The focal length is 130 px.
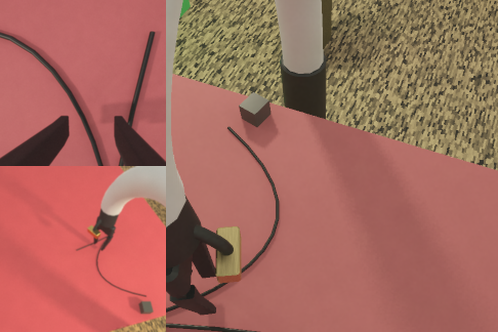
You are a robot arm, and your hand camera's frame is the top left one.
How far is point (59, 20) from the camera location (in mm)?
140

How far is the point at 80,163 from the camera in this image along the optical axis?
14.6 cm

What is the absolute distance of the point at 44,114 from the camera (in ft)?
0.487

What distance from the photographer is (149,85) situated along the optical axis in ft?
0.428

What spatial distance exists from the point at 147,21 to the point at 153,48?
2.8 cm

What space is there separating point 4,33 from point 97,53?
102mm

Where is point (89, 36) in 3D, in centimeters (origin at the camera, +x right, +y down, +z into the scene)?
(0.7, -4.9, 13.6)

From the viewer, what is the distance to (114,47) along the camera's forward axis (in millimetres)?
133

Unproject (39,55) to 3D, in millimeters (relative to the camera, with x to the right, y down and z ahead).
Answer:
(-45, -28, 140)

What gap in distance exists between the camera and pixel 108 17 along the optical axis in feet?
0.434

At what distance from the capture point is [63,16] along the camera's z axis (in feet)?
0.455

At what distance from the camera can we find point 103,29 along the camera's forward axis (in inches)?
5.27

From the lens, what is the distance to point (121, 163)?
0.134 m

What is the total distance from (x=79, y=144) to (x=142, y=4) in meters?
0.166

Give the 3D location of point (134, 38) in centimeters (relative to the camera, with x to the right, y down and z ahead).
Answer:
(5.4, -4.7, 13.0)
